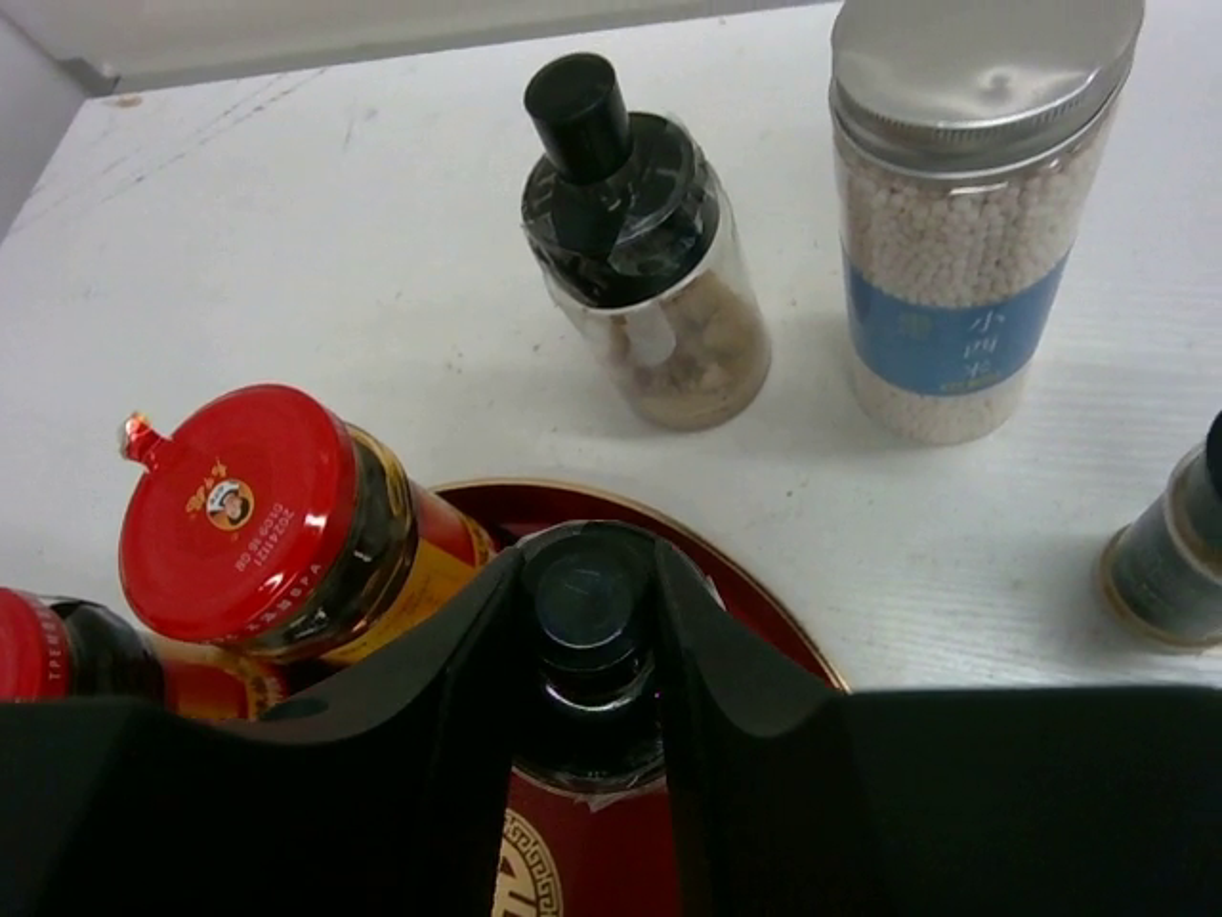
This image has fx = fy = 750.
**What's your best estimate of how long the red-capped jar at [281, 539] is? Roughly is fine. Tell me briefly.**
0.10 m end to end.

**Would you say the black cap at [575, 104] is wider than 0.01 m?**
yep

**How long is the black cap at [575, 104] please? Roughly is fine. Tell me briefly.**
0.03 m end to end.

